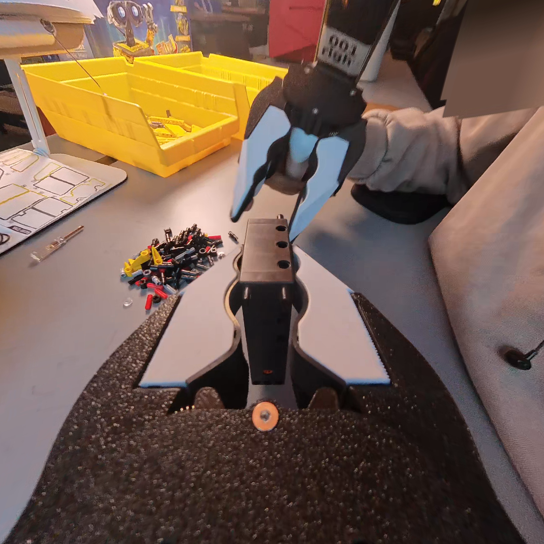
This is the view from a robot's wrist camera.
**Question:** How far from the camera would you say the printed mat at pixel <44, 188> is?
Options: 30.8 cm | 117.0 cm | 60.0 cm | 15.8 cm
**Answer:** 30.8 cm

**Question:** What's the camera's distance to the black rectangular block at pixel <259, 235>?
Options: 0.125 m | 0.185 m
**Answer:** 0.125 m

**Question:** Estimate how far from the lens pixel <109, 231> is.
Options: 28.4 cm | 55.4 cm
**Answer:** 28.4 cm

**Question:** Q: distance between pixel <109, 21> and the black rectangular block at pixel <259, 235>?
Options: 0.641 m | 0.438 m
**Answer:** 0.641 m

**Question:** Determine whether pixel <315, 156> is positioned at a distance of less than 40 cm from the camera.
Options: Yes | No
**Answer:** Yes

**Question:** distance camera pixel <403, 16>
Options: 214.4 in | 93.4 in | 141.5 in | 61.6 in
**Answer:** 141.5 in

